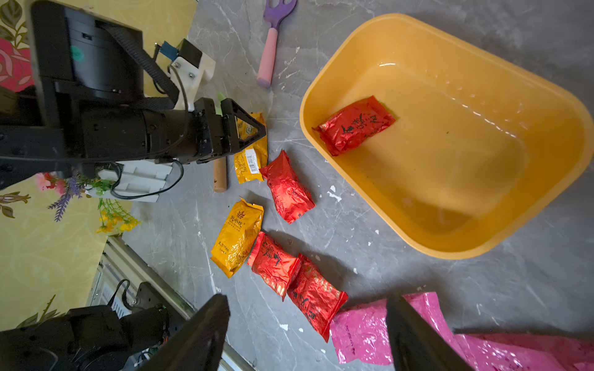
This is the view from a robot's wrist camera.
[request] Tell me how far the end effector's fingertips are from the red tea bag at column 363, row 117.
[reply] 223 millimetres
